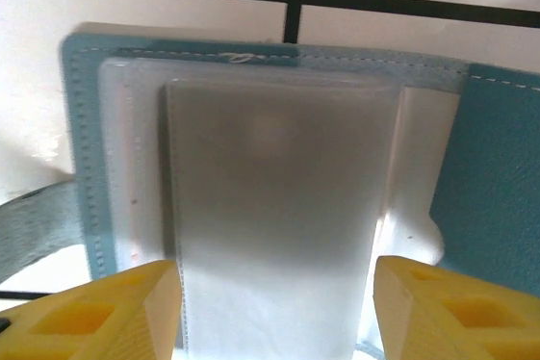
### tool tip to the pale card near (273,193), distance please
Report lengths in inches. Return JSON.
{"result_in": 0.8}

